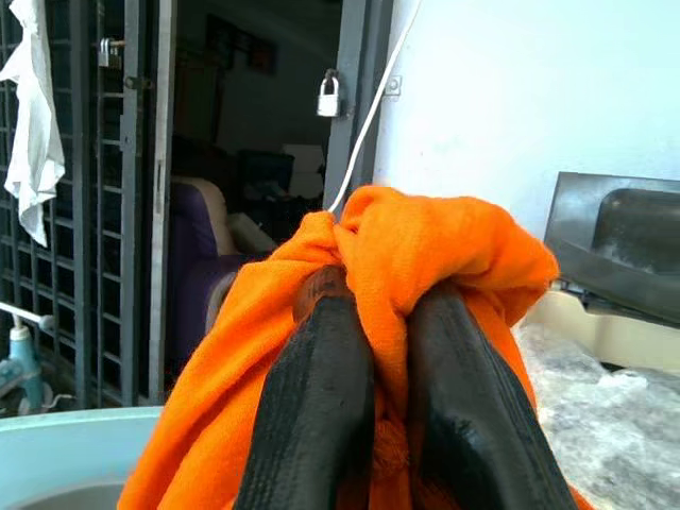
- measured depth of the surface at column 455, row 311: 6.9 centimetres
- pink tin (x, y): not in view
